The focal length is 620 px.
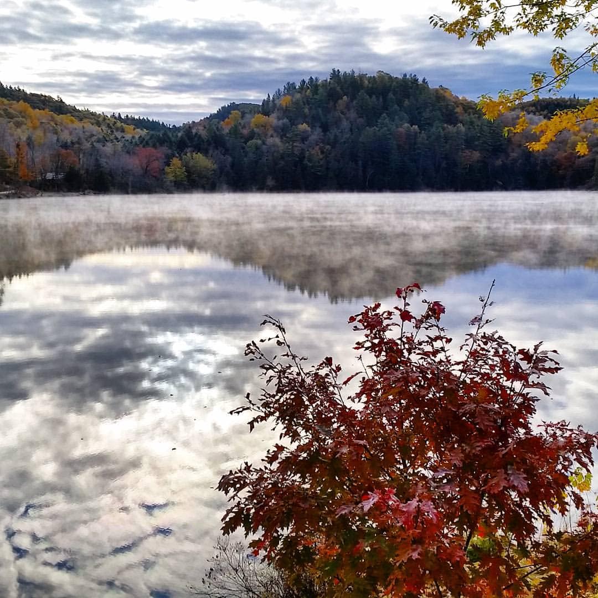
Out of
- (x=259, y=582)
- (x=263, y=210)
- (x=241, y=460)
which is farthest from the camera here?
(x=263, y=210)

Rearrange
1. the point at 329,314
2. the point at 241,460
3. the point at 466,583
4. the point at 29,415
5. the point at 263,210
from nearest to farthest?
the point at 466,583 < the point at 241,460 < the point at 29,415 < the point at 329,314 < the point at 263,210

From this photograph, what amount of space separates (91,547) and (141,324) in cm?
770

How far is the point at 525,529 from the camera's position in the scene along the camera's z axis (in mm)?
3203

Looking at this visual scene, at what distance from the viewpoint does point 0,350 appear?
10617 millimetres

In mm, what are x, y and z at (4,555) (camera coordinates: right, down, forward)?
(-2409, 2096, 5047)

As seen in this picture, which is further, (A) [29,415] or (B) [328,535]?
(A) [29,415]

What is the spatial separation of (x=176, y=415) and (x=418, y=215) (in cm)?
3966

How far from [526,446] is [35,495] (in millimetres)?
4689

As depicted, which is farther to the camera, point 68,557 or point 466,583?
point 68,557

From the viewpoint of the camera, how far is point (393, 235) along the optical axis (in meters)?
29.0

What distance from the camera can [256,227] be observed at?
34.0m

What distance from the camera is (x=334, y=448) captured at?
3.60m

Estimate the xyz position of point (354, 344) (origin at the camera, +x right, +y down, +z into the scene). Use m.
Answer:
(0.94, 0.78, 10.48)

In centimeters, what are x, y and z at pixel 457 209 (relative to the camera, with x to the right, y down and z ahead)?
(1373, -779, 5338)

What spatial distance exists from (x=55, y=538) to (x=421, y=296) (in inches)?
427

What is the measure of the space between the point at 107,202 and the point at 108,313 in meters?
60.9

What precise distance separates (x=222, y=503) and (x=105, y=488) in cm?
117

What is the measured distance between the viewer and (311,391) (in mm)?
4367

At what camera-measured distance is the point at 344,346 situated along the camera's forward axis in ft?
34.4

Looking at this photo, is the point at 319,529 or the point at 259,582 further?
the point at 259,582

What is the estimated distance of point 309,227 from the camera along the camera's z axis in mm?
33625

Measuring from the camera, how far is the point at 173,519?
558 centimetres
